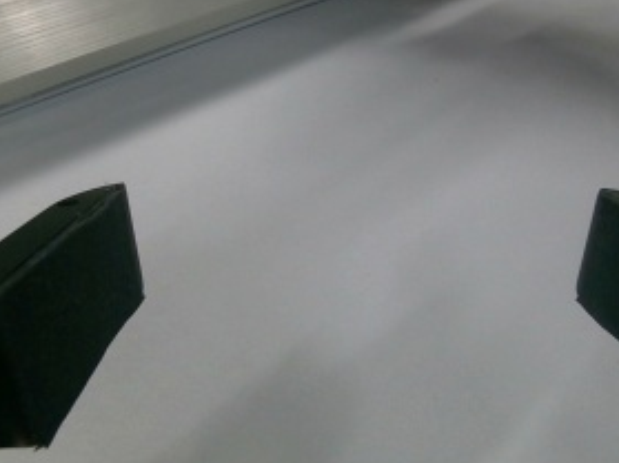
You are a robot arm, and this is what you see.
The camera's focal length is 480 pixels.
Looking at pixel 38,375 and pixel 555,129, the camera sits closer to pixel 38,375.
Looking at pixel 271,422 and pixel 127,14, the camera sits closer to pixel 271,422.
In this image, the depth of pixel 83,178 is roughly 189 mm.
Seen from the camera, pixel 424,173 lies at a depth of 198 mm.
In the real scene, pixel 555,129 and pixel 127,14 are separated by 216 mm, point to point.
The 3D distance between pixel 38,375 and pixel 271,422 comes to 80 mm.
